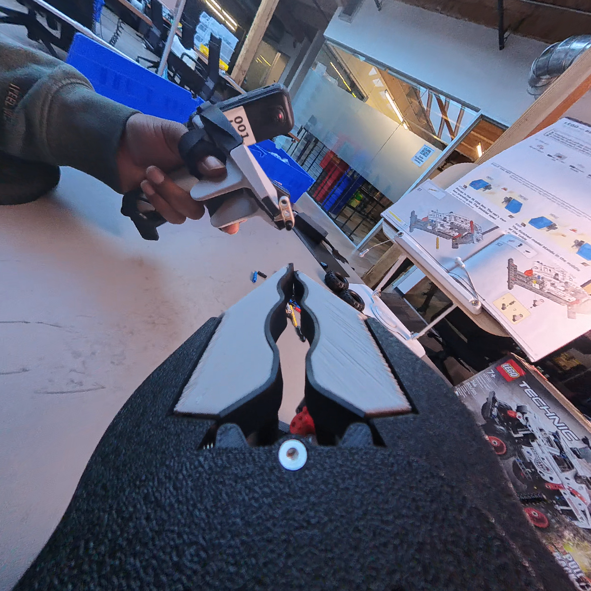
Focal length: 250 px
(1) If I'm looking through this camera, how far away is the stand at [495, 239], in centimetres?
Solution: 45.7 centimetres.
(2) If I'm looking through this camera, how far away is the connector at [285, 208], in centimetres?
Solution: 18.5 centimetres.
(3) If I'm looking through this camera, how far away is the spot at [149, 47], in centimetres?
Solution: 413.2 centimetres.
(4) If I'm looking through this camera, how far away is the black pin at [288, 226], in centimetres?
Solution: 19.0 centimetres.
